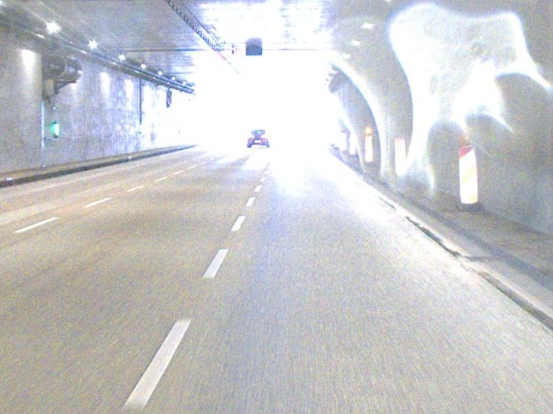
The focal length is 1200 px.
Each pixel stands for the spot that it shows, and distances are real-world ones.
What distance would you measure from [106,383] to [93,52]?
45744 millimetres

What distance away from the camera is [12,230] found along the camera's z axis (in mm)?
19156

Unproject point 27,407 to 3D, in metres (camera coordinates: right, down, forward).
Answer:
(-1.41, 1.08, 6.94)

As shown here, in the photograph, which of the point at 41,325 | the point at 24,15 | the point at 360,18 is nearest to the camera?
the point at 41,325

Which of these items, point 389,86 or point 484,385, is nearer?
point 484,385

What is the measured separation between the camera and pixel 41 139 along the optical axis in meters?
42.9

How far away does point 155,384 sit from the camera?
24.9ft

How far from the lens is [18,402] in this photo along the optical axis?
707cm

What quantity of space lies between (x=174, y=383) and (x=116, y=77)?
2144 inches

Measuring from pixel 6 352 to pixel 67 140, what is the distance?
131 feet

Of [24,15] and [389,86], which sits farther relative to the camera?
[389,86]

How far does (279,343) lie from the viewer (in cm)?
892

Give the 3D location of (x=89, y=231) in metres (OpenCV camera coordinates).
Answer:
(-2.92, 0.35, 18.94)

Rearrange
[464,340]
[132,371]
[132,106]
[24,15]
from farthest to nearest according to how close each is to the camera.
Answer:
[132,106]
[24,15]
[464,340]
[132,371]

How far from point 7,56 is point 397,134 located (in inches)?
519

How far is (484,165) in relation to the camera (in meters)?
22.0

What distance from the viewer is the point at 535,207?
17.5 meters

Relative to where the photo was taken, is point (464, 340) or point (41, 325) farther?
point (41, 325)

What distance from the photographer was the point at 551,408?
271 inches

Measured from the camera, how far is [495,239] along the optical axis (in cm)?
1599

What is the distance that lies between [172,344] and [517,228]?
976cm

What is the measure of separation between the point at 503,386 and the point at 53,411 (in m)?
2.72

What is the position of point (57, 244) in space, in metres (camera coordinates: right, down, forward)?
(-3.05, 0.49, 16.85)
